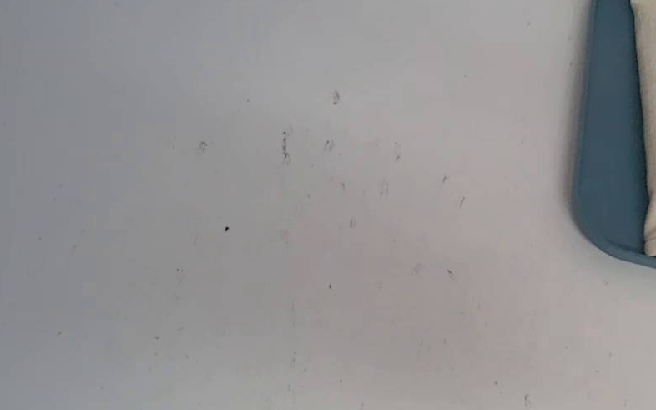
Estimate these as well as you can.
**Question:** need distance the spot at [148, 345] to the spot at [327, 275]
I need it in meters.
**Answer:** 0.092m

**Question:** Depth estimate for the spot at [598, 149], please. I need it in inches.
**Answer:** 13.6in

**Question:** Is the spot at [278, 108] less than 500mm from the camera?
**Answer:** yes

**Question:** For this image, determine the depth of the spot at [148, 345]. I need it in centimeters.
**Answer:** 29.5cm

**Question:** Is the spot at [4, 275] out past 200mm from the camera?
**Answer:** yes

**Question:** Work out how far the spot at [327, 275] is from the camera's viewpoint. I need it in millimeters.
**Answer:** 311mm

